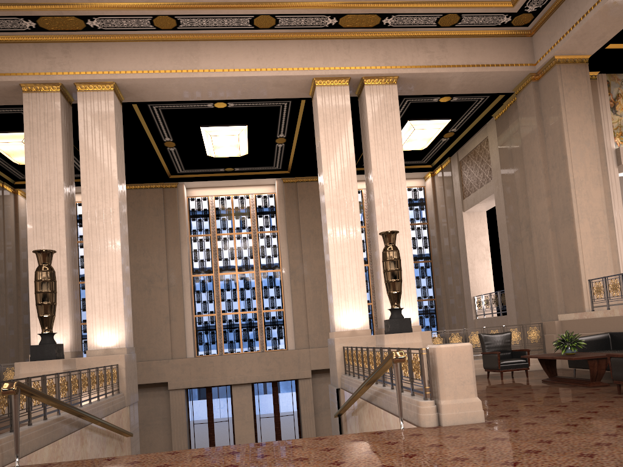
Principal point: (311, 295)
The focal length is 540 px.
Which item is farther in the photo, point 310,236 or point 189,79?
point 310,236

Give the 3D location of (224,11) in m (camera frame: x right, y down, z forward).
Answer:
(-1.64, -5.33, 10.09)

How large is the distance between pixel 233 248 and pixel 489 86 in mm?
9425

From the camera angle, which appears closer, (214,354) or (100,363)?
(100,363)

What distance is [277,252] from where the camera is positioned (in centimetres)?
1816

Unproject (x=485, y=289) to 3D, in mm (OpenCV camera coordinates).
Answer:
(5238, -158, 16107)

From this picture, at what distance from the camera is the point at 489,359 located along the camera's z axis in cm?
977

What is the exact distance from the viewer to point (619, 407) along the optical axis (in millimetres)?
5714

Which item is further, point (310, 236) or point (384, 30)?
point (310, 236)

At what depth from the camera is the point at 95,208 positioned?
10.4m

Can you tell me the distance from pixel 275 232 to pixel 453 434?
14.0m

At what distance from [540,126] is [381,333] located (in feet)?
18.6

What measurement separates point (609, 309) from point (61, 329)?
1020cm

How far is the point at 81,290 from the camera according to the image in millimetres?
17349

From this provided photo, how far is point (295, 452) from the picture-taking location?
4.64 meters

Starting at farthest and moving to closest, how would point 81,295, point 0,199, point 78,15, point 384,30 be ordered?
1. point 81,295
2. point 0,199
3. point 384,30
4. point 78,15

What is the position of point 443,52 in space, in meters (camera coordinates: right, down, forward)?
(2.79, -5.12, 11.31)

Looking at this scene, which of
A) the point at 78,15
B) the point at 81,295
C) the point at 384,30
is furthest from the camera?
the point at 81,295

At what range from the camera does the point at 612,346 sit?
9.11 m

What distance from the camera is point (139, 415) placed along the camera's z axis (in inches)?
664

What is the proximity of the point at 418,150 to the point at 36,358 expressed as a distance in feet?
40.3

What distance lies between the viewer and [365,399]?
8.07m

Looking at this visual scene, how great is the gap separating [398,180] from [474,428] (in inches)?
277
